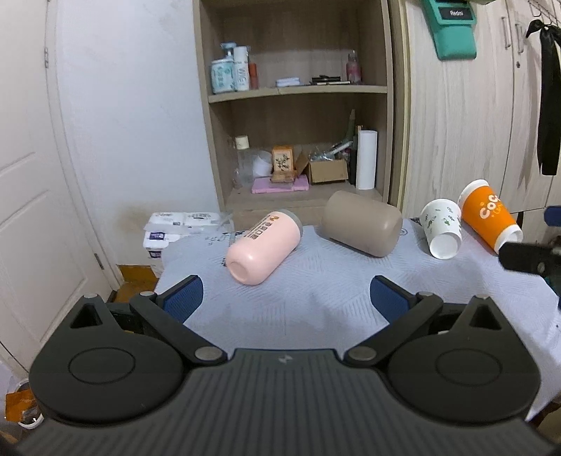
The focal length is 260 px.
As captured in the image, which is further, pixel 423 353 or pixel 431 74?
pixel 431 74

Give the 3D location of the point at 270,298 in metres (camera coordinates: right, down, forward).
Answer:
(-0.015, 0.100, 0.308)

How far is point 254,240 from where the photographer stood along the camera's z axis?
12.42 inches

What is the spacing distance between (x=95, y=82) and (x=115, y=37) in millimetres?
224

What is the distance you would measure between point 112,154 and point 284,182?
851mm

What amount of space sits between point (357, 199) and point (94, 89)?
1207 millimetres

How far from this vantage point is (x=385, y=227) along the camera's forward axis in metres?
0.330

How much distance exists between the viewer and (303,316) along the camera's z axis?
0.279 metres

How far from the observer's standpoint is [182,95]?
90.5 centimetres

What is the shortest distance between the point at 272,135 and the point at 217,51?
0.363 m

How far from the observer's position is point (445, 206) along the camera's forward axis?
357mm

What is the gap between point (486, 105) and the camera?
508 millimetres

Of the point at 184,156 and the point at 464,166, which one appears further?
the point at 184,156

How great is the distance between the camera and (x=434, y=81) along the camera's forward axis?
19.70 inches

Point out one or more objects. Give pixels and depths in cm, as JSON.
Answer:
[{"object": "pink cylindrical cup", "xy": [263, 250], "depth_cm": 31.6}, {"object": "pale cloth-covered table", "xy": [316, 302], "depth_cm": 29.8}]

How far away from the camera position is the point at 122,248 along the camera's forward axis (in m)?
1.265

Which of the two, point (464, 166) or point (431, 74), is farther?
point (464, 166)

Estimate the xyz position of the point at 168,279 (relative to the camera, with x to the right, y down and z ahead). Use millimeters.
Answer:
(-165, 91, 343)
